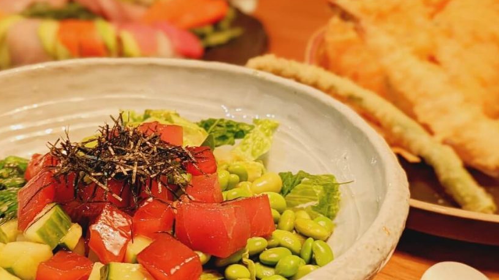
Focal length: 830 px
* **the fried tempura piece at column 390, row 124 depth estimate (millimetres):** 434
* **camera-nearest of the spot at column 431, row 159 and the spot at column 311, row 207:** spot at column 311, row 207
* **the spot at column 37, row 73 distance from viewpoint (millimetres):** 412
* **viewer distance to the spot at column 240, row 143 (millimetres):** 394
